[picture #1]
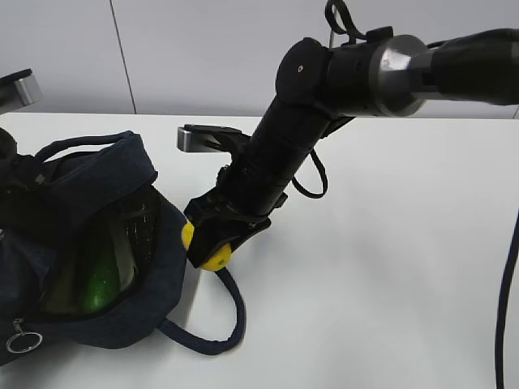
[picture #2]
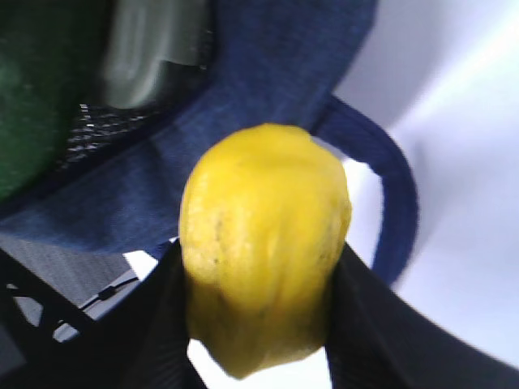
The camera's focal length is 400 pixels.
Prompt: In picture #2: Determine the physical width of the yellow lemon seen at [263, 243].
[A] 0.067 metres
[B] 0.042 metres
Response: [B] 0.042 metres

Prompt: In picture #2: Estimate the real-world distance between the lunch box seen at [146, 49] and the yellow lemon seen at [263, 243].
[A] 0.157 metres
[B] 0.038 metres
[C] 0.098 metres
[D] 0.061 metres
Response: [C] 0.098 metres

